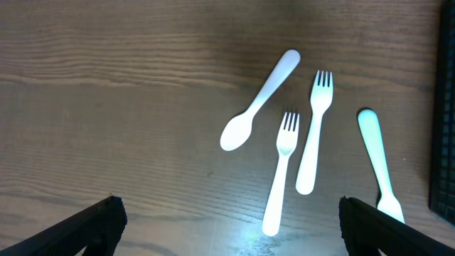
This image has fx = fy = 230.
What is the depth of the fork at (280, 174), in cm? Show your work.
Real span: about 16.2 cm
Endpoints: (270, 235), (292, 112)
Span in pixels = sqrt((292 - 270)^2 + (235 - 112)^2) = 125 px
Distance = focal length * real span / span in pixels = 230 * 16.2 / 125 = 29.8 cm
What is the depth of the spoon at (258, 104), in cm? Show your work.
Real span: about 16.0 cm
Endpoints: (223, 148), (299, 54)
Span in pixels = sqrt((299 - 223)^2 + (148 - 54)^2) = 121 px
Distance = focal length * real span / span in pixels = 230 * 16.0 / 121 = 30.4 cm
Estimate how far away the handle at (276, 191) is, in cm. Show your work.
Real span: about 10.6 cm
Endpoints: (269, 235), (282, 155)
Span in pixels = sqrt((282 - 269)^2 + (235 - 155)^2) = 81 px
Distance = focal length * real span / span in pixels = 230 * 10.6 / 81 = 30.1 cm
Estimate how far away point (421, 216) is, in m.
0.269
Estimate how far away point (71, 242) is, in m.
0.066
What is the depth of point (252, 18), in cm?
32.2
